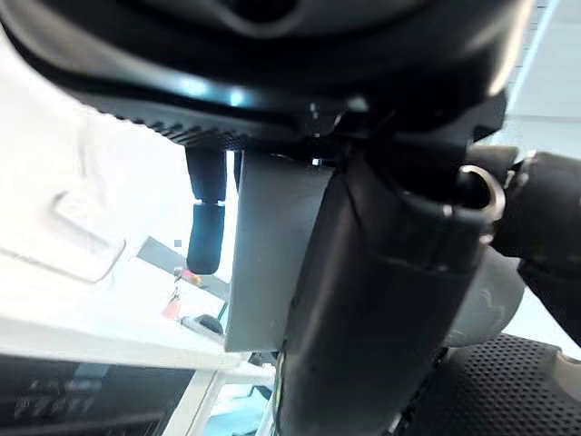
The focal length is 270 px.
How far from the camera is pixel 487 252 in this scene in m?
0.103

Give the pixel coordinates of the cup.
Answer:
(267, 245)

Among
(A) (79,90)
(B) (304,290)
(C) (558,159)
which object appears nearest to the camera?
(A) (79,90)

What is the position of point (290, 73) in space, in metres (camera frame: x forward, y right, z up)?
(0.045, -0.002, 0.026)

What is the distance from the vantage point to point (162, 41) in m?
0.042

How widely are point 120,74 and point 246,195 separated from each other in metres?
0.043

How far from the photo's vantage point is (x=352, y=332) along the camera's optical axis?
63 millimetres

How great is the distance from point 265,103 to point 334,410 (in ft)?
0.251

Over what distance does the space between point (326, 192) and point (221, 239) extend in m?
0.093

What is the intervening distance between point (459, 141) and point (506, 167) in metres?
0.073

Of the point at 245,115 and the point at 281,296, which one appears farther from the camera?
the point at 281,296

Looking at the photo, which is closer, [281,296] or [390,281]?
[390,281]

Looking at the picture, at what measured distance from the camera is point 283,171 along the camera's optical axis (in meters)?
0.084

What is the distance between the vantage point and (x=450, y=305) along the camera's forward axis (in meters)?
0.057

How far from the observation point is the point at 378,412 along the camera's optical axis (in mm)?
73

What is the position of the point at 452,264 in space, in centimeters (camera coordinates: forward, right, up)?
(5.2, 2.9, -0.7)

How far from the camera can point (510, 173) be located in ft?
0.353

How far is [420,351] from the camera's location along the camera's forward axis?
62mm
